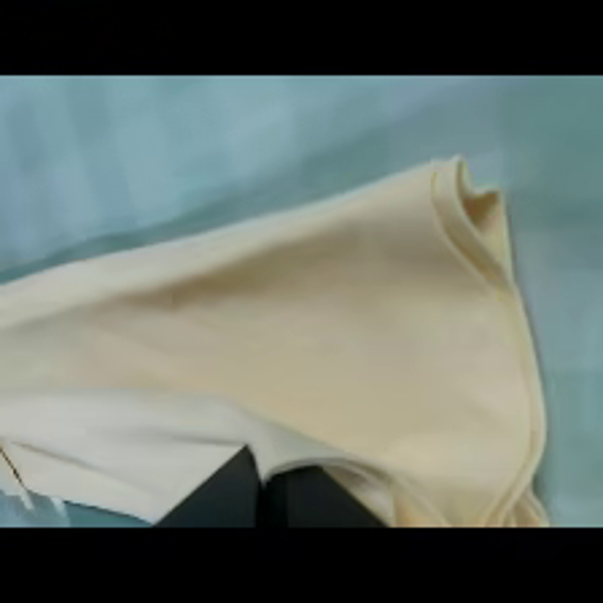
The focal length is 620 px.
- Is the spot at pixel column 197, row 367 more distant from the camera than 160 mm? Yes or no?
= yes
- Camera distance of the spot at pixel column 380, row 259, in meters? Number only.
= 0.226
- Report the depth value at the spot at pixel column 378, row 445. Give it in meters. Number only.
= 0.249
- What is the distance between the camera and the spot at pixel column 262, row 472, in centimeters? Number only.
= 17.4
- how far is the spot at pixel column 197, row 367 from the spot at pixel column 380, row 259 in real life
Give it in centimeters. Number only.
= 11.5
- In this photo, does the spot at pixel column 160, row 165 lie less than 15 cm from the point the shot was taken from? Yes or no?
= no
